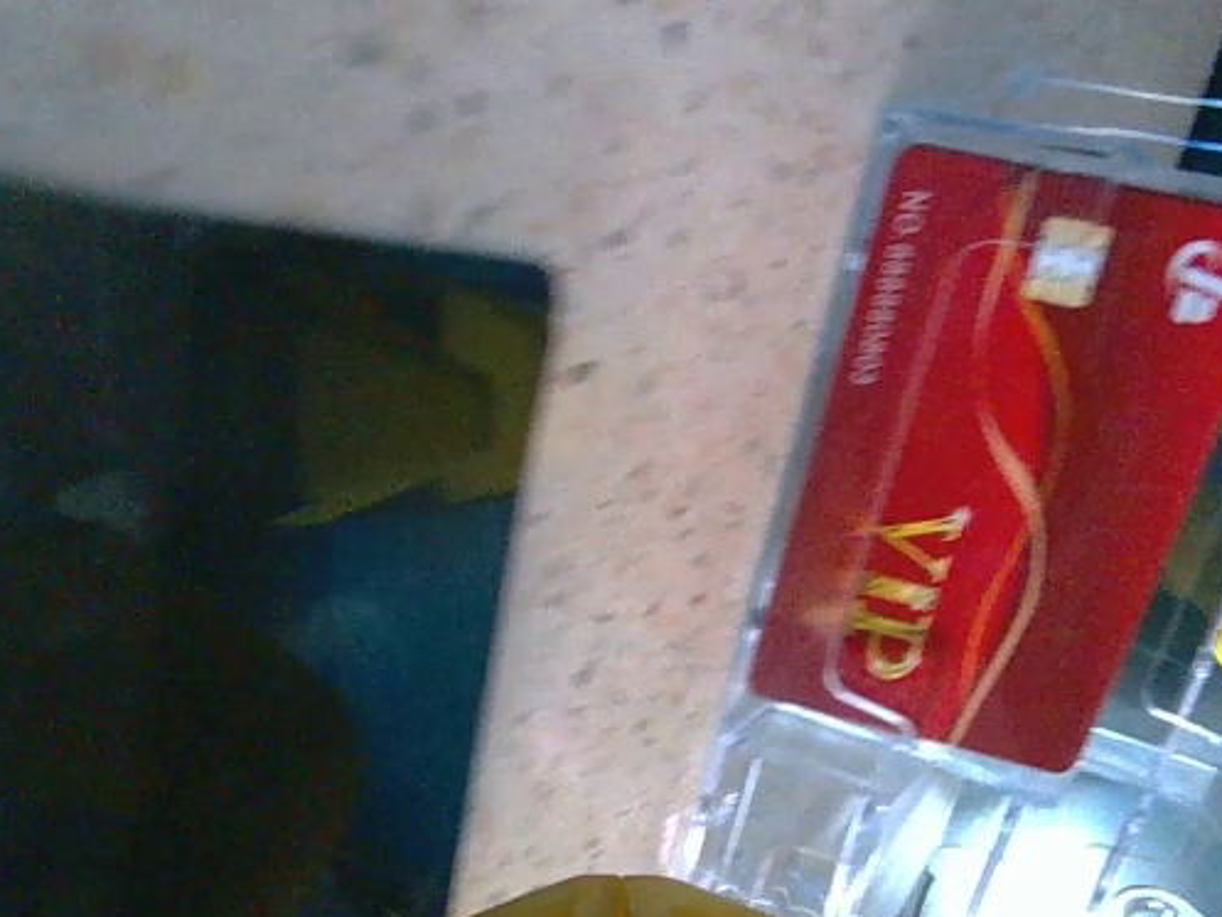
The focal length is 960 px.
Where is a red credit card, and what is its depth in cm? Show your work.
Pixel: (1053, 330)
Edges: (943, 738), (1099, 179)
Size in pixels = √((1099 - 943)² + (738 - 179)²) = 580 px
True size ≈ 8.5 cm
Depth = focal length · true size / size in pixels = 960 · 8.5 / 580 = 14.1 cm
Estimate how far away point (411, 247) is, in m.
0.07
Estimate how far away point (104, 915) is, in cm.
6.5
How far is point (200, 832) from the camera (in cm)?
7.0
